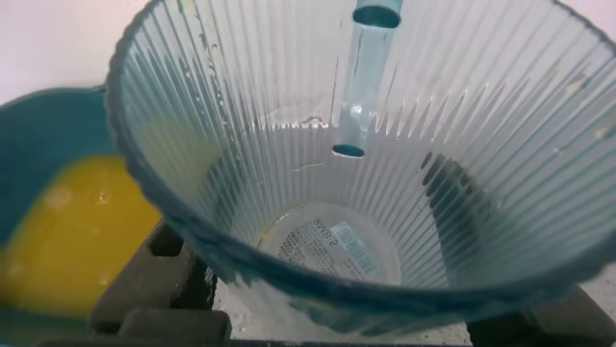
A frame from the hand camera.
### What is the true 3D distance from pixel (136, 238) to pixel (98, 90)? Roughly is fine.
144 mm

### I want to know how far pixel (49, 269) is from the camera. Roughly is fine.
283 mm

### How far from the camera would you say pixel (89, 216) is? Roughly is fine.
311 mm

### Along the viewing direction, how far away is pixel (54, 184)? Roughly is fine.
317 mm

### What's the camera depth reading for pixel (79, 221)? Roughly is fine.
308 mm

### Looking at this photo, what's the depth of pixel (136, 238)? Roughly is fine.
299 mm

